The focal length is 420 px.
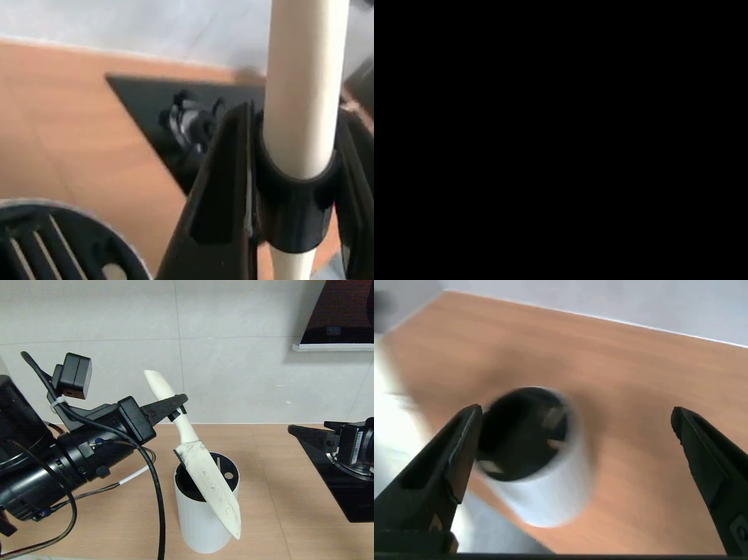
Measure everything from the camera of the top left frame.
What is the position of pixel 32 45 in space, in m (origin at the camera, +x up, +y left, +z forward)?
(0.163, 0.260, 0.756)

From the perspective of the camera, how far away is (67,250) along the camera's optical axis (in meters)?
0.267

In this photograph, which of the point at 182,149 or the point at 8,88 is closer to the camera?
the point at 8,88

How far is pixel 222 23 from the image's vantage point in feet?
3.401

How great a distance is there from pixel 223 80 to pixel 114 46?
0.326 meters

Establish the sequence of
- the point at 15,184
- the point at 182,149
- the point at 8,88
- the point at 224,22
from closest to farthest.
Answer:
the point at 15,184
the point at 8,88
the point at 182,149
the point at 224,22

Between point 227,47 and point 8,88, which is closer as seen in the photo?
point 8,88

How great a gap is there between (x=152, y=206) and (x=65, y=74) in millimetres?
286

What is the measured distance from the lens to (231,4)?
3.221 feet

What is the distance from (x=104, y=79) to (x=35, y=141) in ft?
0.802

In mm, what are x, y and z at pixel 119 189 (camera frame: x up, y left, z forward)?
(-72, 96, 628)

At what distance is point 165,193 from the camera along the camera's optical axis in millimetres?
681

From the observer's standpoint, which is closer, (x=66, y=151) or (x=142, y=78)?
(x=66, y=151)

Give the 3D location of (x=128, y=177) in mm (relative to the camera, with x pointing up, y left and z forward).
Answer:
(-56, 87, 658)

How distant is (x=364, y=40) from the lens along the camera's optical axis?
1.487m

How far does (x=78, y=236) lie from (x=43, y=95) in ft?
1.465

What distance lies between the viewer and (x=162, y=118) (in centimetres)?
82.3

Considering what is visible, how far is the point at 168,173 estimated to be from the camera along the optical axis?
72.2 cm

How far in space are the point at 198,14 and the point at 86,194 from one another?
0.551 m

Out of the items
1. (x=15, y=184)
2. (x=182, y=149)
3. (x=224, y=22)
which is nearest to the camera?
(x=15, y=184)

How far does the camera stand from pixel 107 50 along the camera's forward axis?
89.5 centimetres

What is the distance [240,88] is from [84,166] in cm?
61.9

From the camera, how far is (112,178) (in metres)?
0.636
